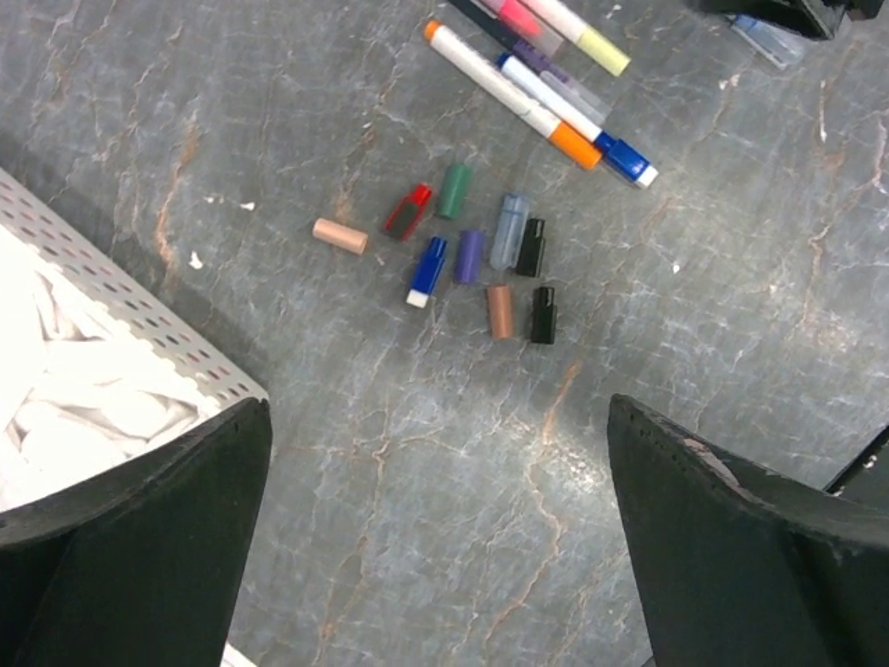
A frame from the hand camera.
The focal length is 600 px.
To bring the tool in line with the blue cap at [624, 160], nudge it right.
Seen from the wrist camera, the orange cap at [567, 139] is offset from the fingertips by seven centimetres right.
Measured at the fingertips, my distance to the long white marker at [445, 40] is twenty-six centimetres.
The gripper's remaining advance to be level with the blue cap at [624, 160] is twenty-one centimetres.
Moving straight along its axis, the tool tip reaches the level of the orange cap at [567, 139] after twenty-two centimetres.
